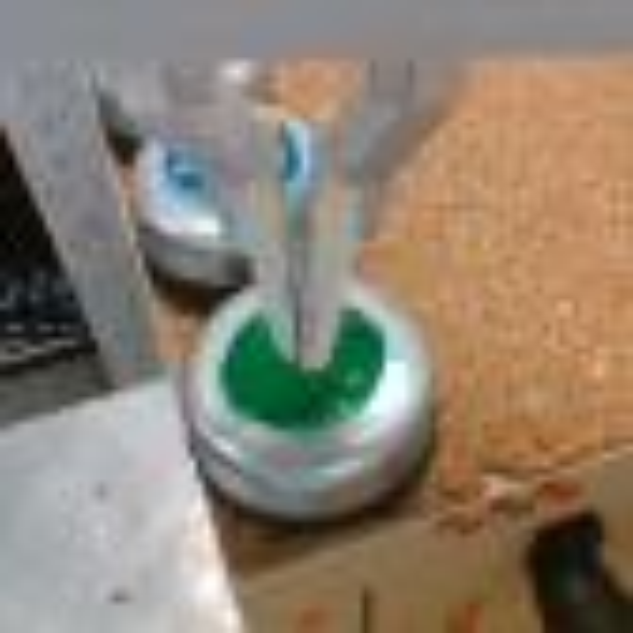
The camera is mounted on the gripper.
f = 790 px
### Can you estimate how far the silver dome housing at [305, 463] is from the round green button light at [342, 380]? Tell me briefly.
Close to 2.3 centimetres.

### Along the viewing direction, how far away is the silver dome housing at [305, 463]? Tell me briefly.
About 20.0 centimetres.

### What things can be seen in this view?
There are gripper fingers, round silver domes with coloured tops, a speckled brown surface, grey metal parts, a pale panel with red marks and a black knob-like part.

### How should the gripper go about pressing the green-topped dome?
Keep the fingers closed and push straight down gently on the middle of the green area, stopping once it gives.

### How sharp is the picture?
Blurry and low resolution

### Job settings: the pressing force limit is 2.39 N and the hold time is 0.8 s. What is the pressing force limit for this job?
The pressing force limit is 2.39 N.

